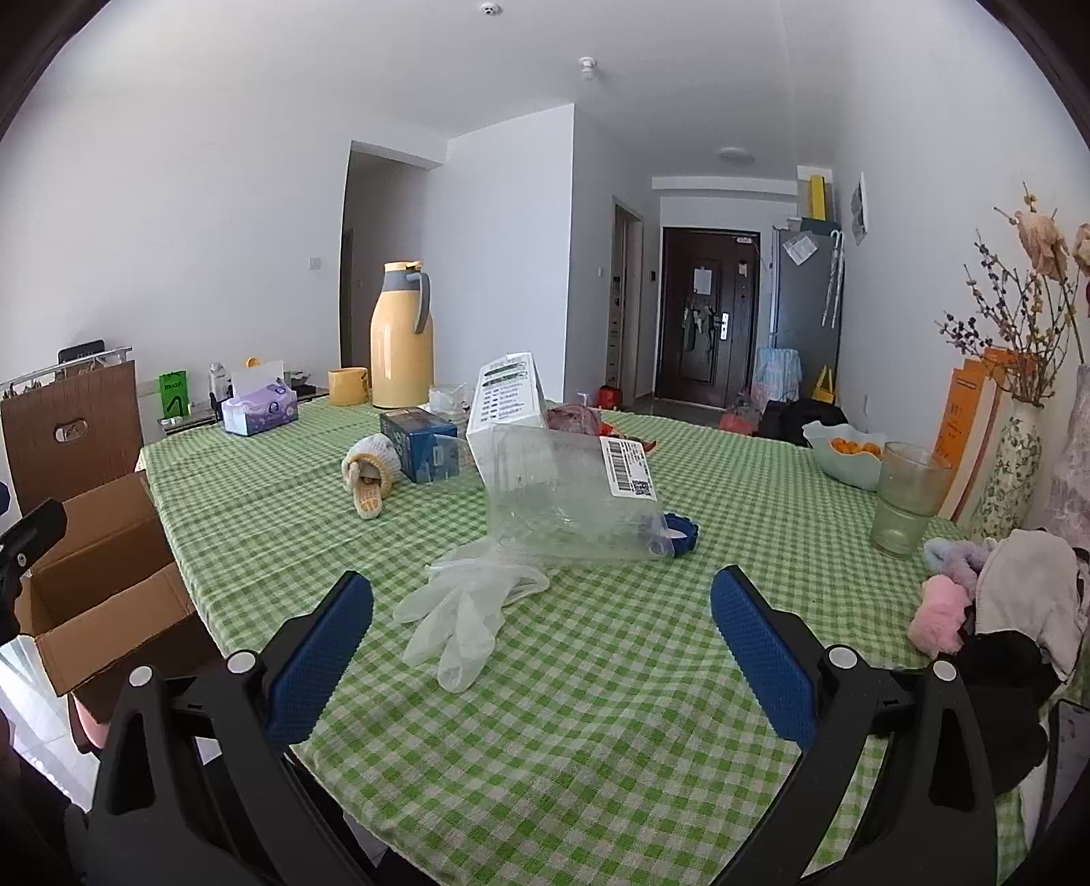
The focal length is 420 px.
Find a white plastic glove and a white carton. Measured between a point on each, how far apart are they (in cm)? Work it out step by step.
White plastic glove: pixel (467, 591), depth ≈ 25.4 cm
White carton: pixel (509, 395), depth ≈ 41.9 cm
Offset across the image ≈ 14.6 cm
Depth offset = 41.9 - 25.4 = 16.5 cm
Straight-line distance = √(offset across the image² + depth offset²) = √(14.6² + 16.5²) = 22.0 cm
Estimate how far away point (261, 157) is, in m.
1.815
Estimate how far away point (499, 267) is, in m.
3.174
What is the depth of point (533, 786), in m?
0.138
